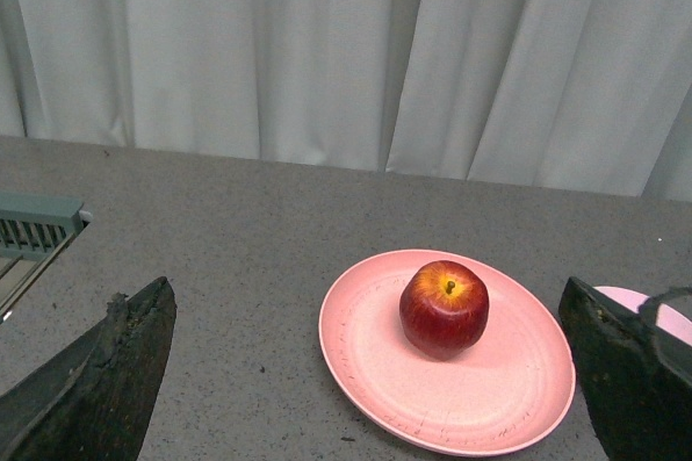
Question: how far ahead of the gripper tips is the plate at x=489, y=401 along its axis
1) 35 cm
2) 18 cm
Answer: 2) 18 cm

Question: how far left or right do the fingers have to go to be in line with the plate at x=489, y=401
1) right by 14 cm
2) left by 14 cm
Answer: 1) right by 14 cm

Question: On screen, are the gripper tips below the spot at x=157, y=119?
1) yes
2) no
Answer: 1) yes

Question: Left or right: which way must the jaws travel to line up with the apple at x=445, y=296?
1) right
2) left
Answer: 1) right

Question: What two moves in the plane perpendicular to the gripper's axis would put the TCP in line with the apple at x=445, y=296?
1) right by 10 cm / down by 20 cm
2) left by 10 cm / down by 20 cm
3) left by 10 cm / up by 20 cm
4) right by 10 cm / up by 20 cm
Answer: 1) right by 10 cm / down by 20 cm

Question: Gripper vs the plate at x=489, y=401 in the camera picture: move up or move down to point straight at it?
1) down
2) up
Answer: 1) down

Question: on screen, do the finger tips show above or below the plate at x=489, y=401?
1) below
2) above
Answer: 2) above

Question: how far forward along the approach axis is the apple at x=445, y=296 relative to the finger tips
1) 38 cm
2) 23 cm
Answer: 2) 23 cm

